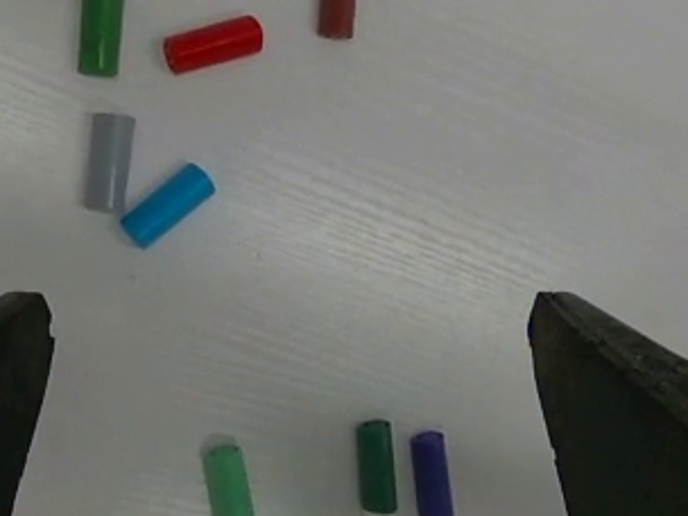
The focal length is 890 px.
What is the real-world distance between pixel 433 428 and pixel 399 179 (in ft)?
0.298

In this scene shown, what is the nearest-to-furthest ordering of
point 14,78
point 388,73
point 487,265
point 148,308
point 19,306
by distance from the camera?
point 19,306
point 14,78
point 148,308
point 388,73
point 487,265

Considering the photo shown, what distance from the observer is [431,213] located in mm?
318

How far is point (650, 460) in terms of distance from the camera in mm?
100

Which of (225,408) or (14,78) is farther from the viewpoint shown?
(225,408)

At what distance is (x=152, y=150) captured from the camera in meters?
0.279

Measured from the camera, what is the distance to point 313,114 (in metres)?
0.298

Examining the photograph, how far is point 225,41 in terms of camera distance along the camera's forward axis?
27.7 cm

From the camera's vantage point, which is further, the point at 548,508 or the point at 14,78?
the point at 548,508

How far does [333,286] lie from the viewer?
0.305 m

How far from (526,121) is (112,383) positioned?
0.575 feet

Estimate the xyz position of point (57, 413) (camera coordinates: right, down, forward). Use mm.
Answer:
(-88, 48, 273)

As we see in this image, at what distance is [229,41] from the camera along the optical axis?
0.278m

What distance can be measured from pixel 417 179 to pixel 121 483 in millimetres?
142

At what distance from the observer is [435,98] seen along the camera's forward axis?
1.035ft

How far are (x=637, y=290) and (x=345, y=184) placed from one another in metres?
0.133

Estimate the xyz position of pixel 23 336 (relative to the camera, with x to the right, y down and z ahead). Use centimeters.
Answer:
(-5.0, 1.2, 13.8)

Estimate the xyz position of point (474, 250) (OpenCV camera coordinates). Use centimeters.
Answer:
(4.7, -0.3, 32.6)

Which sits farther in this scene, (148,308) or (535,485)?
(535,485)

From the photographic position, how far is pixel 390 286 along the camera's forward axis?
31.4 centimetres

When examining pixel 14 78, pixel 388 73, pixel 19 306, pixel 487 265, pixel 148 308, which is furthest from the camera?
pixel 487 265

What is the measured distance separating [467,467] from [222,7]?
186 mm

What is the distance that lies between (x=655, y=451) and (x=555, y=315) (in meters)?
0.041
